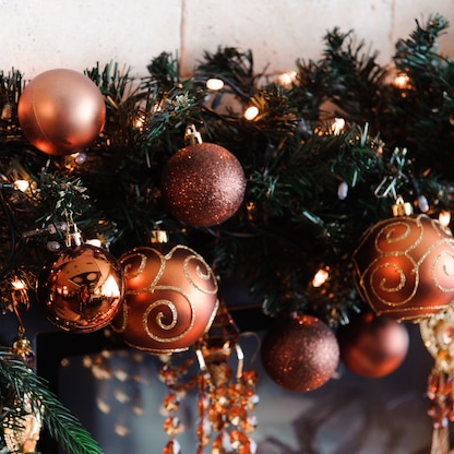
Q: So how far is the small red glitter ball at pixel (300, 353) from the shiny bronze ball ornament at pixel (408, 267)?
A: 111 mm
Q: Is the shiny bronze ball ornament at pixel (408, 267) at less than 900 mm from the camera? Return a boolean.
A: True
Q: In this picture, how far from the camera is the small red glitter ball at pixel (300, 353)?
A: 789 mm
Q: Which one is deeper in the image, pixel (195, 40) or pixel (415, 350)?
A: Pixel (415, 350)
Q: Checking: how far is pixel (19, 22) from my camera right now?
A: 758 mm
